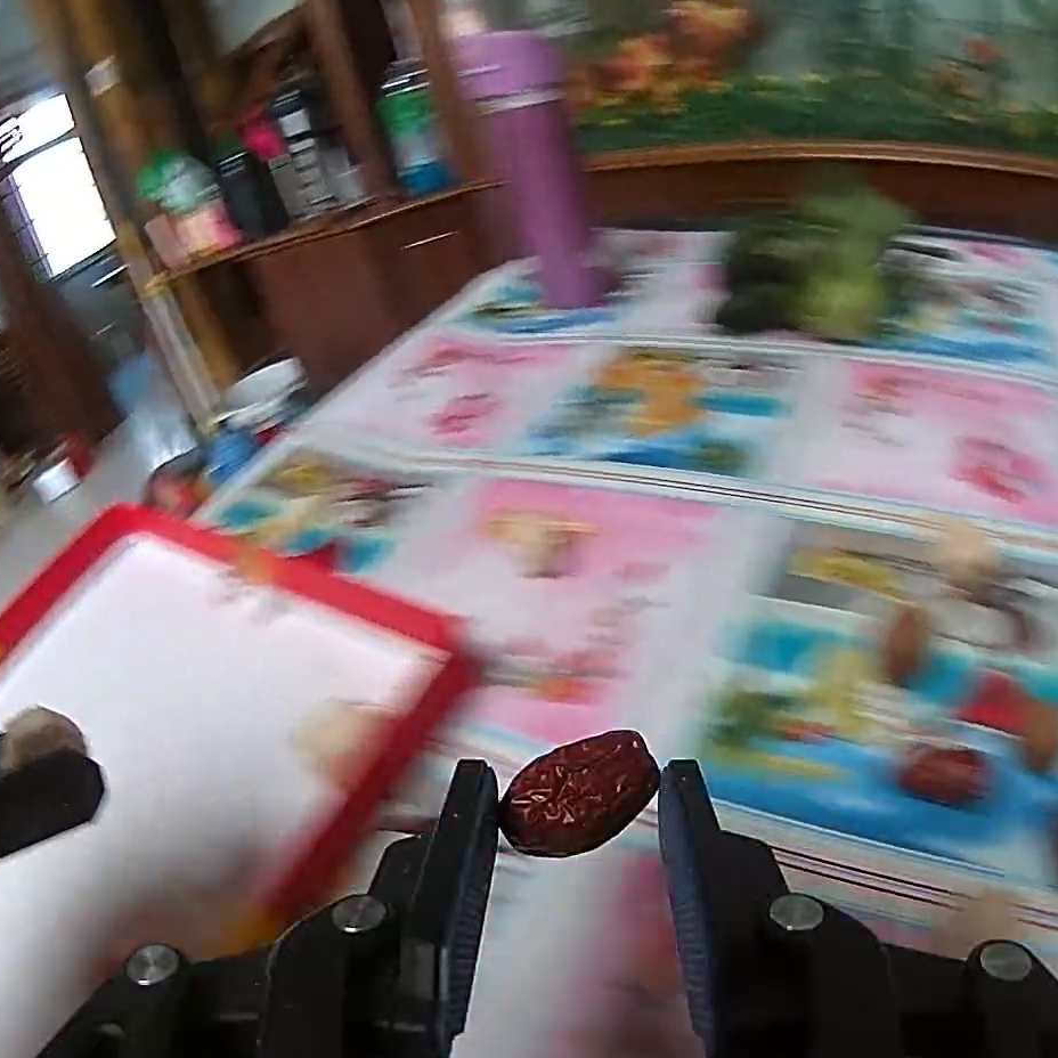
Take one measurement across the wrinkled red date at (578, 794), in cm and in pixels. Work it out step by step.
True span ≈ 1.9 cm
Edge pixels: (555, 749), (603, 844)
Span in the image = sqrt((603 - 555)^2 + (844 - 749)^2) = 106 px
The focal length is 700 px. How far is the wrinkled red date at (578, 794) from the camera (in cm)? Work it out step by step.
Depth = focal length * true span / span in the image = 700 * 1.9 / 106 = 12.5 cm
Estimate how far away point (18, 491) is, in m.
2.827
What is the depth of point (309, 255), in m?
1.371
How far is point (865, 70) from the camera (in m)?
0.896
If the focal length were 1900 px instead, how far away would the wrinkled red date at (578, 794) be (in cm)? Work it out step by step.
Depth = focal length * true span / span in the image = 1900 * 1.9 / 106 = 34.1 cm
